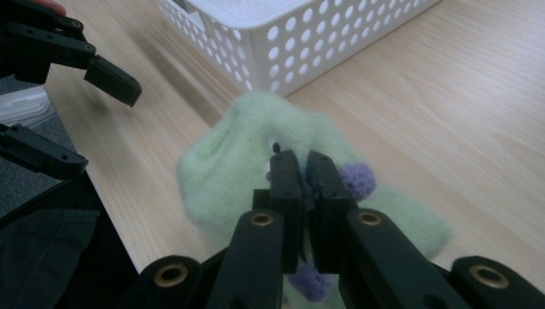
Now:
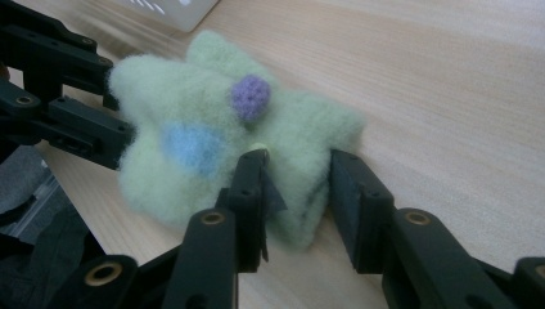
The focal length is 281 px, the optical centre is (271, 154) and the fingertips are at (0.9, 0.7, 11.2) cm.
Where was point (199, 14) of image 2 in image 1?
[282, 92]
